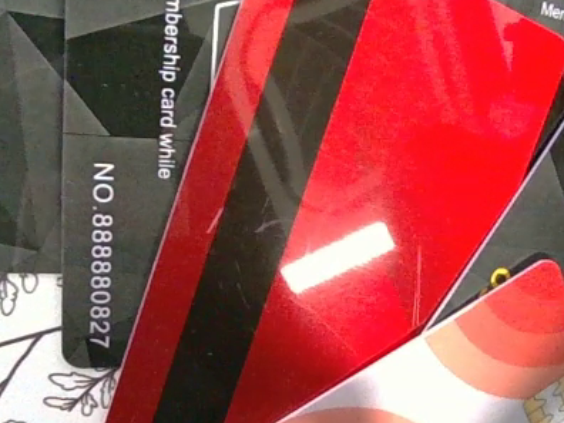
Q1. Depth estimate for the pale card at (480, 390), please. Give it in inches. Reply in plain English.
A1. That's 4.2 inches.

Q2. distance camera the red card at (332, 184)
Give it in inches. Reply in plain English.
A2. 3.8 inches from the camera.

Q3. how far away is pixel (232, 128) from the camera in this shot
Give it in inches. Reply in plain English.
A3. About 3.6 inches.

